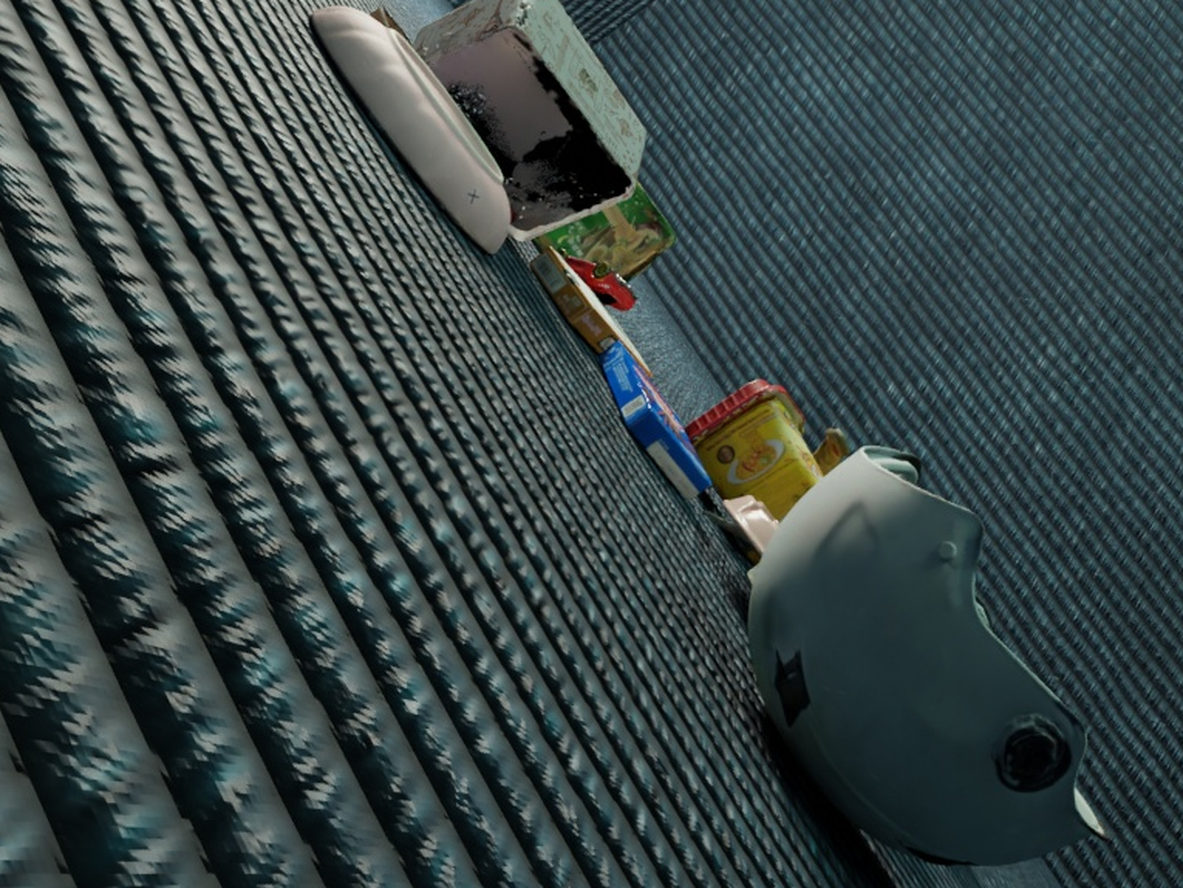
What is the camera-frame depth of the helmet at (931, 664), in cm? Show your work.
Edge pixels: (841, 460), (1037, 857)
Physical size across the view ≈ 25.1 cm
Size in the image = √((1037 − 841)² + (857 − 460)²) = 443 px
Focal length ≈ 1420 px
Distance from the camera = focal length × physical size ÷ size in the image = 1420 × 25.1 ÷ 443 = 80.5 cm
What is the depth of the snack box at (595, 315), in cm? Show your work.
Edge pixels: (544, 250), (644, 368)
Physical size across the view ≈ 13.7 cm
Size in the image = √((644 − 544)² + (368 − 250)²) = 155 px
Distance from the camera = focal length × physical size ÷ size in the image = 1420 × 13.7 ÷ 155 = 125.5 cm
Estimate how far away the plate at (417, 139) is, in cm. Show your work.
Edge pixels: (331, 6), (503, 245)
Physical size across the view ≈ 20.1 cm
Size in the image = √((503 − 331)² + (245 − 6)²) = 294 px
Distance from the camera = focal length × physical size ÷ size in the image = 1420 × 20.1 ÷ 294 = 97.1 cm
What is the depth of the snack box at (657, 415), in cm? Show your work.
Edge pixels: (611, 343), (713, 498)
Physical size across the view ≈ 15.2 cm
Size in the image = √((713 − 611)² + (498 − 343)²) = 186 px
Distance from the camera = focal length × physical size ÷ size in the image = 1420 × 15.2 ÷ 186 = 116.0 cm
